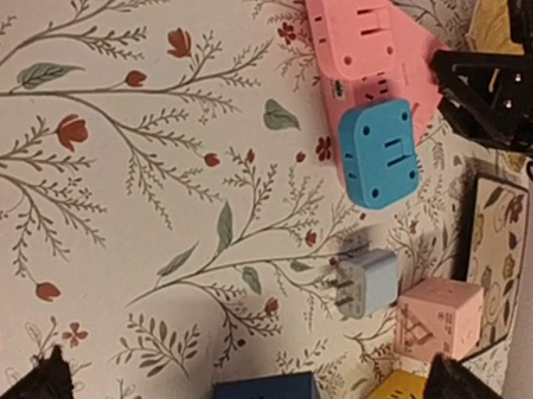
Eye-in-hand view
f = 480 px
Prompt: After rotating the image 180 degrees, would the pink socket block at column 441, row 310 be shown higher than the blue plug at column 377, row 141?
Response: yes

Prompt: If someone wants to set a spoon beside the blue plug on the side opposite the gripper, which side, right or left, in the camera's view should they use?
Response: right

